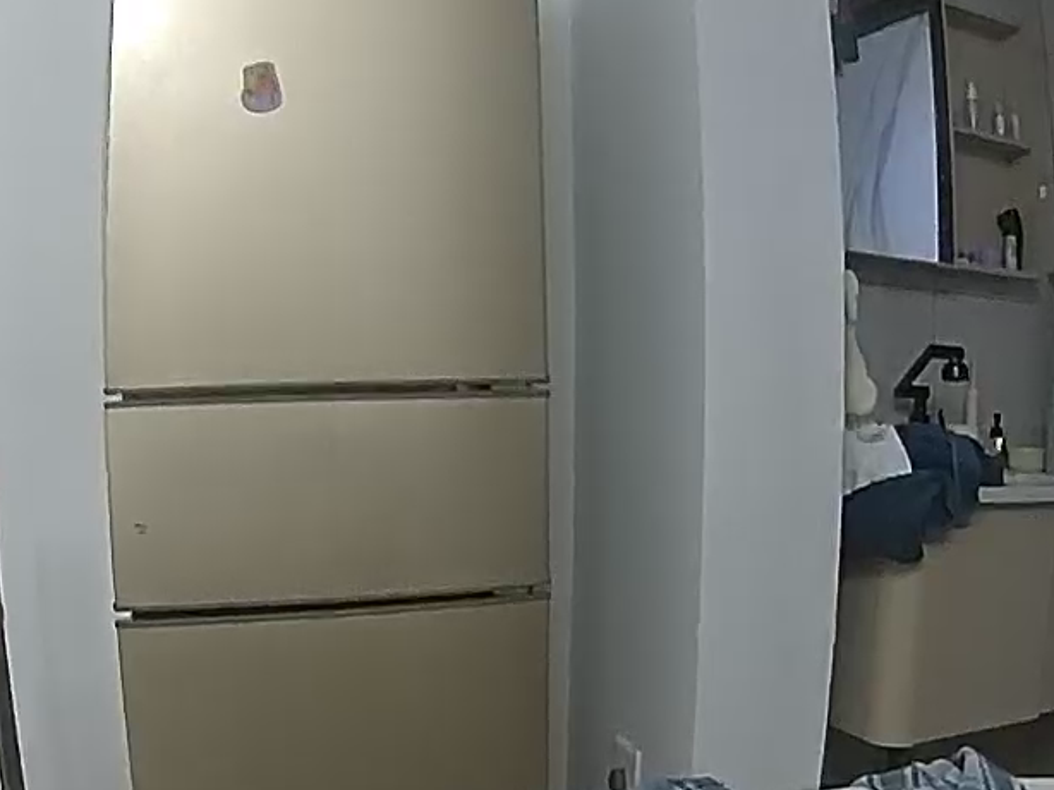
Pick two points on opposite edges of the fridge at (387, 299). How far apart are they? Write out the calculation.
Physical span: about 51.2 cm
Edges: (104, 301), (542, 299)
Span in pixels = sqrt((542 - 104)^2 + (301 - 299)^2) = 438 px
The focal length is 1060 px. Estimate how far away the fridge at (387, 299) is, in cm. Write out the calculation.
Distance from the camera = focal length * physical span / span in pixels = 1060 * 51.2 / 438 = 123.9 cm
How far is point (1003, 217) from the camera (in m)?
2.023
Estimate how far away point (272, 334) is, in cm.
117.0
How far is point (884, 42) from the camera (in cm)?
198.4
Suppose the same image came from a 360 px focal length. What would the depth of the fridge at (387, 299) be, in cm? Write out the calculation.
Distance from the camera = focal length * physical span / span in pixels = 360 * 51.2 / 438 = 42.1 cm
